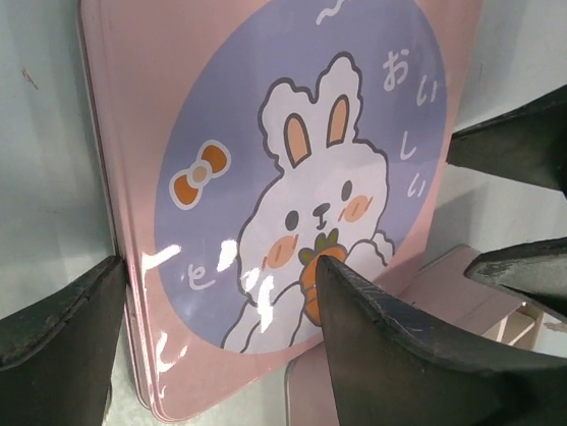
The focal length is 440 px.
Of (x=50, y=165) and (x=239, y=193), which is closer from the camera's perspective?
(x=50, y=165)

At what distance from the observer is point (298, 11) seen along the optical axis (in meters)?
0.150

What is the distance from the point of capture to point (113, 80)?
0.382ft

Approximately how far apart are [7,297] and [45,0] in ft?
0.300

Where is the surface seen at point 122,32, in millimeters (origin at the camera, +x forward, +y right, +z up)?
(113, -44, 49)

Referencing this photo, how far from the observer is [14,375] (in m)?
0.064

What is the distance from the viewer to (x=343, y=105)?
0.594 feet

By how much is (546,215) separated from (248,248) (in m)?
0.353

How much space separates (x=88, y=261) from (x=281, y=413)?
167 millimetres

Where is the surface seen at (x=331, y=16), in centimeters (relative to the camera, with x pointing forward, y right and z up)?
(16.0, 1.7, 7.1)

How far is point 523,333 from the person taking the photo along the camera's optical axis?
321 millimetres

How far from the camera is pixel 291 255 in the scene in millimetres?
194

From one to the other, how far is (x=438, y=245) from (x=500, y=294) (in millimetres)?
47

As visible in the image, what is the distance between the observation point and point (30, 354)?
70 millimetres

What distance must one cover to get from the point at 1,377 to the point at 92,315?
4.3cm

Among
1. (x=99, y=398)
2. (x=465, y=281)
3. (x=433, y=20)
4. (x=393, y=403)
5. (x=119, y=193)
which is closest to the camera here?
(x=393, y=403)

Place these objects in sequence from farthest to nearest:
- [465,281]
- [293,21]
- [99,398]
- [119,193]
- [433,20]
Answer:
[465,281] → [433,20] → [293,21] → [119,193] → [99,398]

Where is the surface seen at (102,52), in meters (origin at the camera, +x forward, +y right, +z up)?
(0.112, -0.049, 0.043)

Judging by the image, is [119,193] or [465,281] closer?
[119,193]

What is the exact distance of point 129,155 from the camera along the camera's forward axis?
12.7 centimetres

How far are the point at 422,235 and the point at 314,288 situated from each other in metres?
0.087

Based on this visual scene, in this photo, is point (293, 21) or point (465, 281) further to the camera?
point (465, 281)

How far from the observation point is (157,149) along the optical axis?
13.3cm
